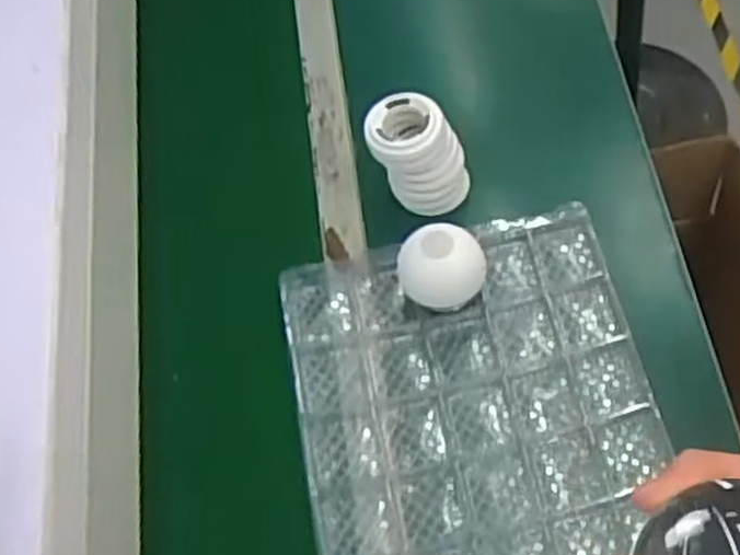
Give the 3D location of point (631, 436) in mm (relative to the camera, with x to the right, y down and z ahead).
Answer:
(228, 139, 711)

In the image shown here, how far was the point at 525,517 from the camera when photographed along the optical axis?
70.1cm

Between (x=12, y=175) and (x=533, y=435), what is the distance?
4.275 ft

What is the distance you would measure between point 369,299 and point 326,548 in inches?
9.78

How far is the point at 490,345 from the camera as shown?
0.801 metres

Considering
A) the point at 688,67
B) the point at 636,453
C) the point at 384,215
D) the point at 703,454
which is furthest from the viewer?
the point at 688,67

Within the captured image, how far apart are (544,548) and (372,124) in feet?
1.404

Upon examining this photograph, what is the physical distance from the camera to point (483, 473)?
73.2 centimetres

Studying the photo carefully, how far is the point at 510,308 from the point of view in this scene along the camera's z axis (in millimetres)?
815

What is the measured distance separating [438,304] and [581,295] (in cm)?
13.9

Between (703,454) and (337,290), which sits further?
(337,290)

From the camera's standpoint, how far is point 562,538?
0.683m

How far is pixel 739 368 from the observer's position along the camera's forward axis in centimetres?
139.4

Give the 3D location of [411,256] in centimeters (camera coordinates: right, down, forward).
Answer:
(4.1, -1.8, 79.1)

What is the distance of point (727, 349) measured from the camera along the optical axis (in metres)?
1.406

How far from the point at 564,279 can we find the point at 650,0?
1454 mm

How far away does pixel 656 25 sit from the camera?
6.513 feet

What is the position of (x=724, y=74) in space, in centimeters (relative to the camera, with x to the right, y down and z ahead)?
(82.8, -47.9, 191.8)

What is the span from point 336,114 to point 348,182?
8.9 cm

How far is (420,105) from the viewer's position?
2.779 ft

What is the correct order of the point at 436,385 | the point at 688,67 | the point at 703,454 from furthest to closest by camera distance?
1. the point at 688,67
2. the point at 436,385
3. the point at 703,454

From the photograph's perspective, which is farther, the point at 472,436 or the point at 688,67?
the point at 688,67

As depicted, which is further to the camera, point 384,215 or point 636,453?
point 384,215
